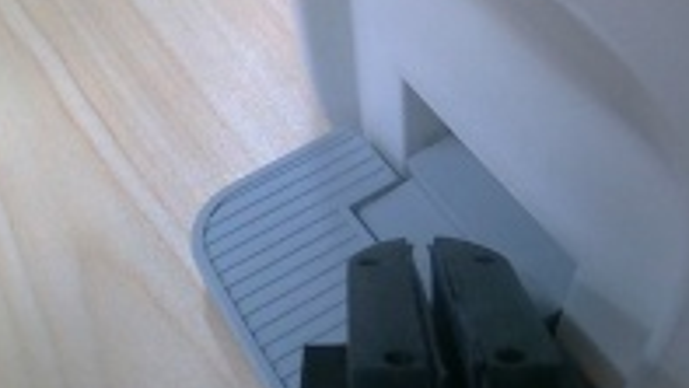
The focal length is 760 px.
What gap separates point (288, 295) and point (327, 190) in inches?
0.85

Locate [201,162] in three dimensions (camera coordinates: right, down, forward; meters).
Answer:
(-0.029, -0.006, 0.155)

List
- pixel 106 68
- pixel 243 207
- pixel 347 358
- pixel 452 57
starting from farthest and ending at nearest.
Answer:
pixel 106 68, pixel 243 207, pixel 452 57, pixel 347 358

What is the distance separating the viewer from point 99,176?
0.15m

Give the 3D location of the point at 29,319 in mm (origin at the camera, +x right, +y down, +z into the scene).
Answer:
(-56, 23, 134)

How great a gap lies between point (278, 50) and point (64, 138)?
50 mm

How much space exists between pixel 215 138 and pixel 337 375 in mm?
87

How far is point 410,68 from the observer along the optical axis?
11.3 centimetres

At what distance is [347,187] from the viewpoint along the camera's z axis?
13.3 centimetres

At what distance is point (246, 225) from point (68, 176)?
47mm

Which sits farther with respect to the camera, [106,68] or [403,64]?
[106,68]

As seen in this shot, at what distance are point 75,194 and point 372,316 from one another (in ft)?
0.29

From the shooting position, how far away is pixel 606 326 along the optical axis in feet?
0.27

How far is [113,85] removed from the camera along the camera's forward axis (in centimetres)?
17.0

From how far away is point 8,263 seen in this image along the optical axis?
14.2cm

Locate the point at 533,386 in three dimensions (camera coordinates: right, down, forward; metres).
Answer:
(0.018, 0.019, 0.073)

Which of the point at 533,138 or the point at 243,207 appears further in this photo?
the point at 243,207

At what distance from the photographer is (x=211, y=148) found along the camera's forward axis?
15.7 centimetres

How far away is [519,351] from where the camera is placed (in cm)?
7.5

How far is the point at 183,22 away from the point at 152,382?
3.59 inches

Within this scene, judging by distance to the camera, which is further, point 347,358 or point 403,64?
point 403,64

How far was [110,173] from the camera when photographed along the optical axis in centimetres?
15.4

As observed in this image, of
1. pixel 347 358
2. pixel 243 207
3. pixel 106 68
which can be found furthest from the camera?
pixel 106 68
